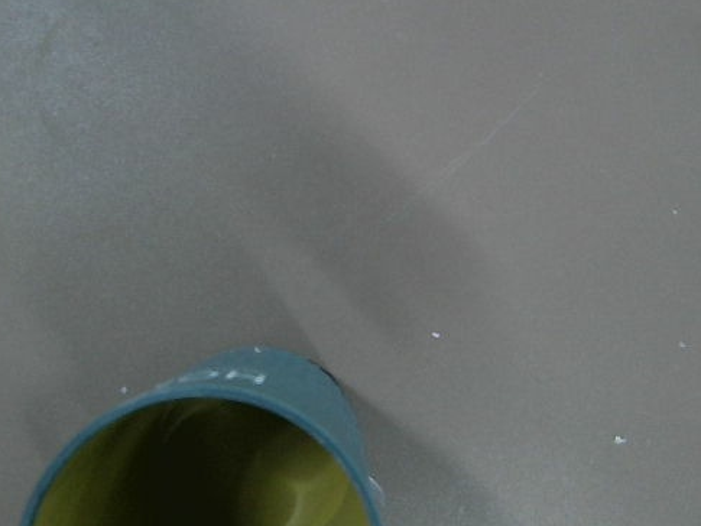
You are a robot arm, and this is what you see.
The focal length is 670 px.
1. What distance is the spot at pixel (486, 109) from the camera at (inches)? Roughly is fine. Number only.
10
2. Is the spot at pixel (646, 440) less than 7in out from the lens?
no
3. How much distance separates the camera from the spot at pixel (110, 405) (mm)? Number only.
247
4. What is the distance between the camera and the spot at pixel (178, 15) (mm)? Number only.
247
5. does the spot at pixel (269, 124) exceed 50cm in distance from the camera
no
